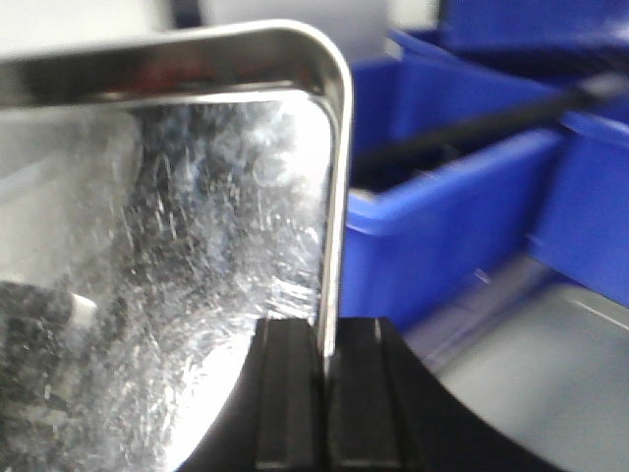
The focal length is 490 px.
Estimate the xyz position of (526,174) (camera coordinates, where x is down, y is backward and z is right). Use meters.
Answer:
(-0.045, -0.476, 0.206)

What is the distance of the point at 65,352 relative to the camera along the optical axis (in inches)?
6.83

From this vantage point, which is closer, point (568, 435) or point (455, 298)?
point (568, 435)

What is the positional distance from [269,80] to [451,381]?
0.357m

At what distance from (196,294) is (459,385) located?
334 millimetres

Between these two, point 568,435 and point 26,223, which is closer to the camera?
point 26,223

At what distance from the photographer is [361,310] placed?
1.345 ft

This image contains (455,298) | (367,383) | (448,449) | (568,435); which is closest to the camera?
(448,449)

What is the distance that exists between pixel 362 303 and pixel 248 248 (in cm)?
25.3

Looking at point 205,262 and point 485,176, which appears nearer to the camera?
point 205,262

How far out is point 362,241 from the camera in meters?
0.360

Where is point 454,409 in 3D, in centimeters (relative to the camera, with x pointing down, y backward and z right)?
(2.9, -7.4, 2.1)

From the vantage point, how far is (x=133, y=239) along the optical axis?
18.4 cm

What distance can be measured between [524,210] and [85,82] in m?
0.450

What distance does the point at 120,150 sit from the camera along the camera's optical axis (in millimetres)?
198

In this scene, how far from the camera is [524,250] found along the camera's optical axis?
586mm

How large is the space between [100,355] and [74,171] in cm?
7.8

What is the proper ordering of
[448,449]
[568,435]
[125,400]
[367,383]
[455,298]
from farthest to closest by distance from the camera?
1. [455,298]
2. [568,435]
3. [125,400]
4. [367,383]
5. [448,449]

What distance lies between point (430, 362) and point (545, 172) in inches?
8.78

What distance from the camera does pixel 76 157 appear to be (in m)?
0.203

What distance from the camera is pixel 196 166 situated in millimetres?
187

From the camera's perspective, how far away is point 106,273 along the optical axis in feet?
0.595

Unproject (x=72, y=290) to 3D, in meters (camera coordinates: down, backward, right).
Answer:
(0.026, -0.183, -0.091)
